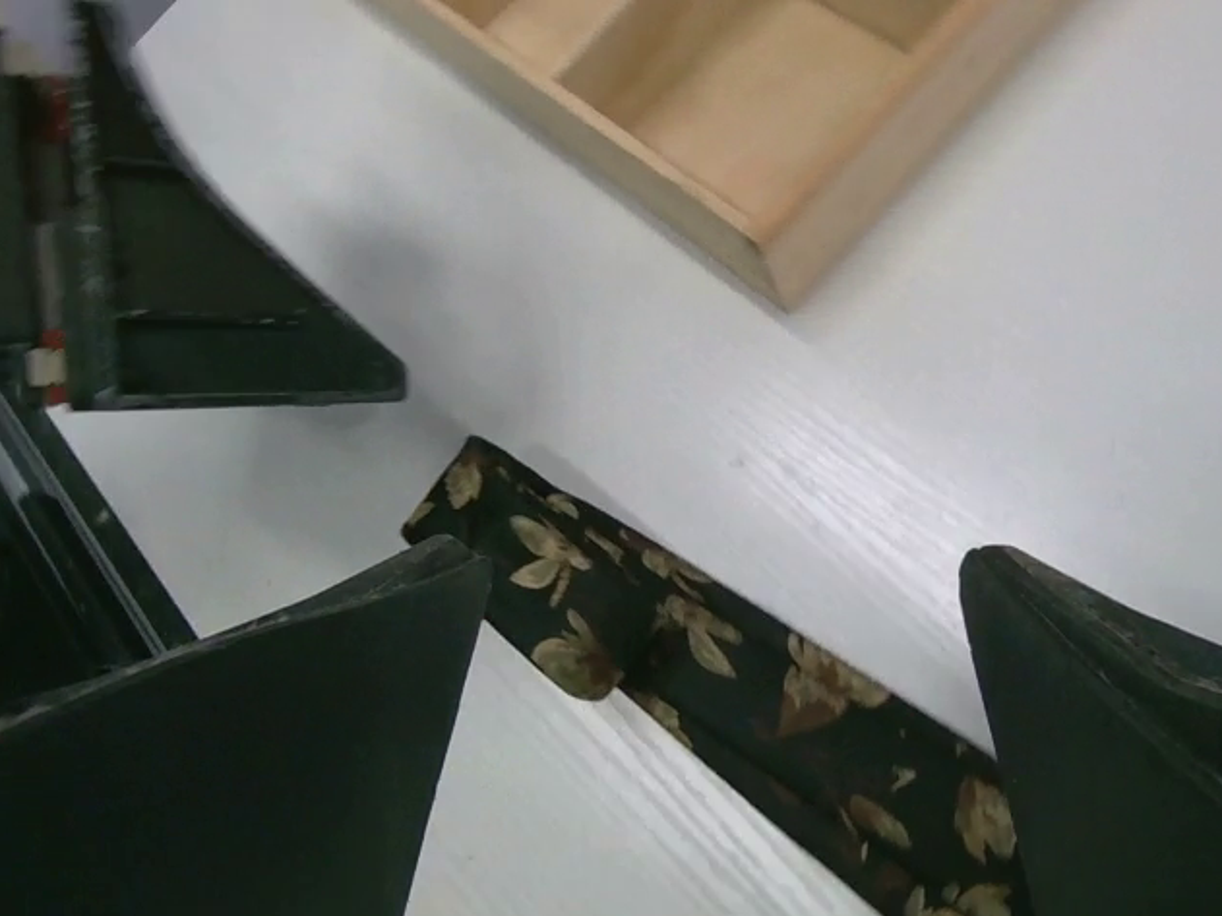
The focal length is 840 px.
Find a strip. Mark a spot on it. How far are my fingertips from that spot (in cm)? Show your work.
Where the fingertips would meet: pixel (719, 564), depth ≈ 14.9 cm
Strip: pixel (851, 769), depth ≈ 23.8 cm
Forward = object depth − fingertip depth = 23.8 − 14.9 = 8.9 cm
Right of the fingertips ≈ 3.6 cm
Down from the fingertips ≈ 7.0 cm
Total distance = √(forward² + right² + down²) = √(8.9² + 3.6² + 7.0²) = 11.9 cm
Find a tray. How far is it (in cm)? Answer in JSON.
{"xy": [760, 111], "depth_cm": 33.1}
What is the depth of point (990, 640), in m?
0.136
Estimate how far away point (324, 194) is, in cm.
39.4
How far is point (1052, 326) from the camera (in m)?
0.276
